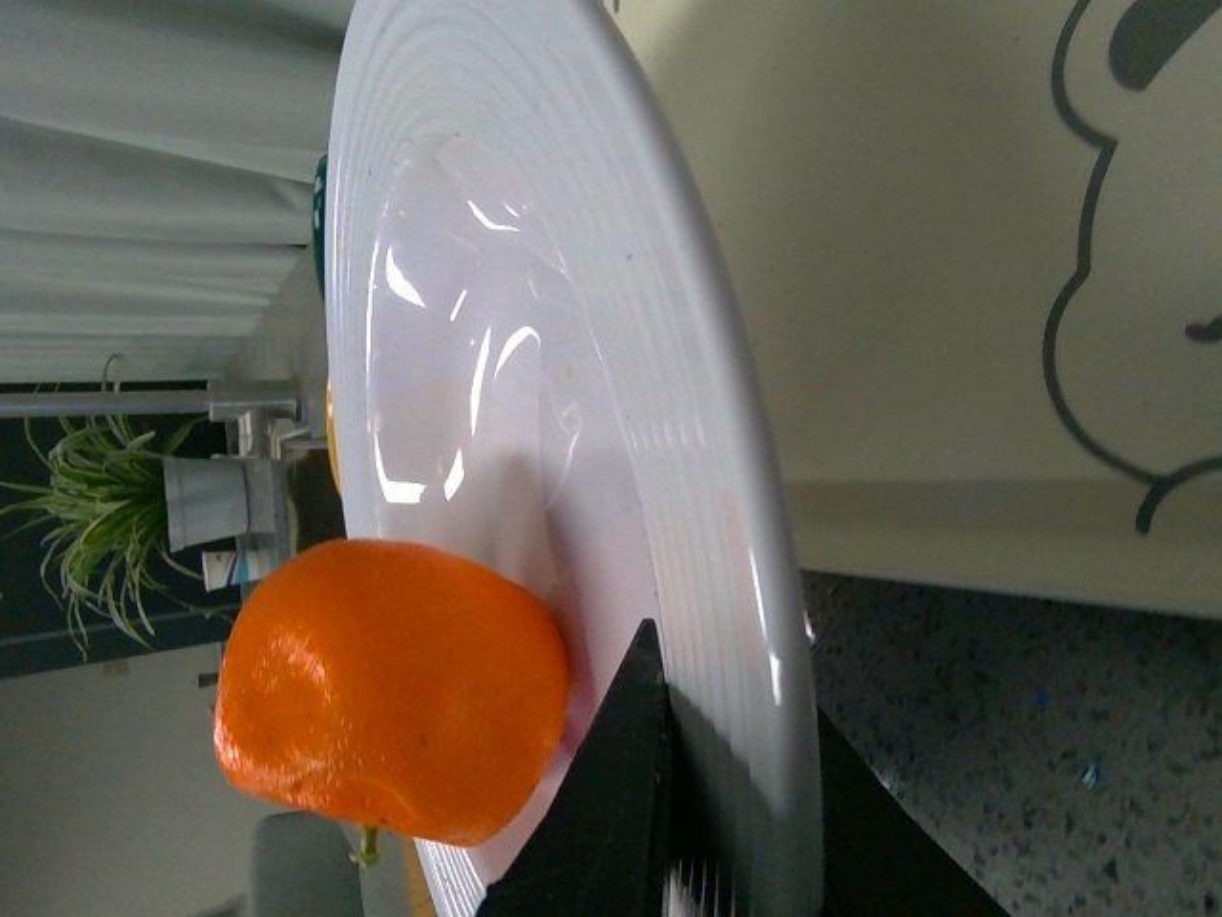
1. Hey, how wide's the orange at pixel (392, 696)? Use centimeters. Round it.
6 centimeters
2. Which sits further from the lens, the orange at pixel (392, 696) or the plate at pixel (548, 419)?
The plate
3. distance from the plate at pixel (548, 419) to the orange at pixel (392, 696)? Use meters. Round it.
0.06 meters
